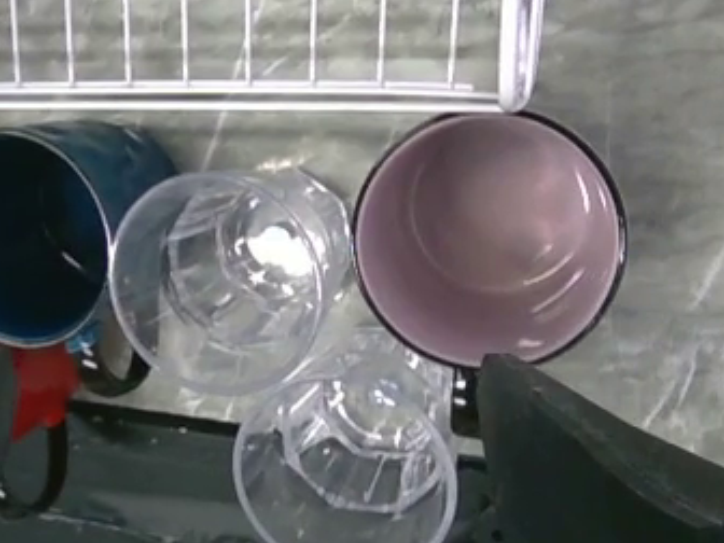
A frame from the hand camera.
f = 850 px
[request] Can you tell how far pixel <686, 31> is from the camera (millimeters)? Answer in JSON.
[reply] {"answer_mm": 337}
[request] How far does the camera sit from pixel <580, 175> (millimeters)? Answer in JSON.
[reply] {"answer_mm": 350}
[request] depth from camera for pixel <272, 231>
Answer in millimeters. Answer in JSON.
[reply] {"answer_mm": 389}
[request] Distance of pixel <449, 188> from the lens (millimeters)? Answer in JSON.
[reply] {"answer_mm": 367}
